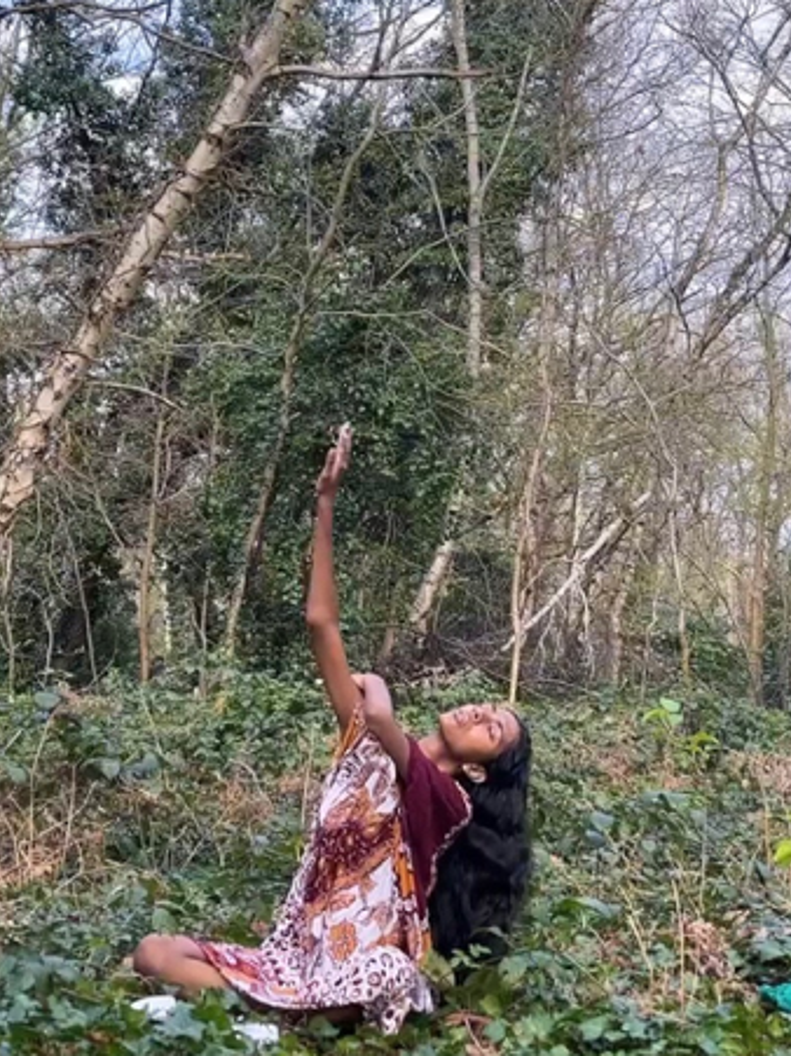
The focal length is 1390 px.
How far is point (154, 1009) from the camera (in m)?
3.660
